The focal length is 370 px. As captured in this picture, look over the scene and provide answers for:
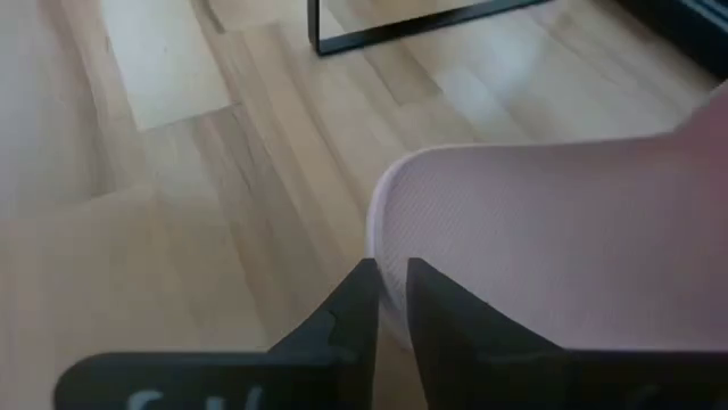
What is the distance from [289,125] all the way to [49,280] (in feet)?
0.33

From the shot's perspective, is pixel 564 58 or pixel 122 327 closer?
pixel 122 327

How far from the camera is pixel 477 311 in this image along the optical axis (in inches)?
2.81

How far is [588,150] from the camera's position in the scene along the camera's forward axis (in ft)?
0.48

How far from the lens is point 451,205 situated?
5.10 inches

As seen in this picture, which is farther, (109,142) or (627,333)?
(109,142)

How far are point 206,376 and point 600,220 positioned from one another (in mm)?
144

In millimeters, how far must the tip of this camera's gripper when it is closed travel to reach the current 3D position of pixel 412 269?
12

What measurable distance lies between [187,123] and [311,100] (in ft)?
0.17

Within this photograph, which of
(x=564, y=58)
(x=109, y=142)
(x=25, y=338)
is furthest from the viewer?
(x=564, y=58)

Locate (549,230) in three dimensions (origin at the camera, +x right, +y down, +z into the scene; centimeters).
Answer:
(6.8, 0.9, 13.1)

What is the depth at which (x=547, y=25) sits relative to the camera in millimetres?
208

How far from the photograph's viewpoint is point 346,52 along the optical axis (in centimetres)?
18.2

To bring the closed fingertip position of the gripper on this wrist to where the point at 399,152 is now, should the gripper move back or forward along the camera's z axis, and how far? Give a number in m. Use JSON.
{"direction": "forward", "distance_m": 0.046}

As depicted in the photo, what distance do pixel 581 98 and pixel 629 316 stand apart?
0.11 metres

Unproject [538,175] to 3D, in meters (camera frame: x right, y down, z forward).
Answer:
(0.067, -0.012, 0.139)

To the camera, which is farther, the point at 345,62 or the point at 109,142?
the point at 345,62

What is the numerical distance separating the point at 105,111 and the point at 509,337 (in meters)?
0.17

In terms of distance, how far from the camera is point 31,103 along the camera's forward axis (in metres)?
0.15

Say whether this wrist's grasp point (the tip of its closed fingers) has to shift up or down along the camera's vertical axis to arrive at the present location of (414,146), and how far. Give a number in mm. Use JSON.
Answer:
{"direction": "up", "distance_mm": 44}

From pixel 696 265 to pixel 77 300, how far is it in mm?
211

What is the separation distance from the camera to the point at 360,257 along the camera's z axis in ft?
0.43

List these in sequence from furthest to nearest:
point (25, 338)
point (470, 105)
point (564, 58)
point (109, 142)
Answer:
point (564, 58)
point (470, 105)
point (109, 142)
point (25, 338)

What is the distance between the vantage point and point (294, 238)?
0.432 feet

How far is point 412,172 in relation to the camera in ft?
0.43

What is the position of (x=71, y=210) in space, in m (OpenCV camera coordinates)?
(-0.103, 0.001, 0.129)

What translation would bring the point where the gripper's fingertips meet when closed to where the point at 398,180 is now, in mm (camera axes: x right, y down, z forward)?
(3, -28, 21)
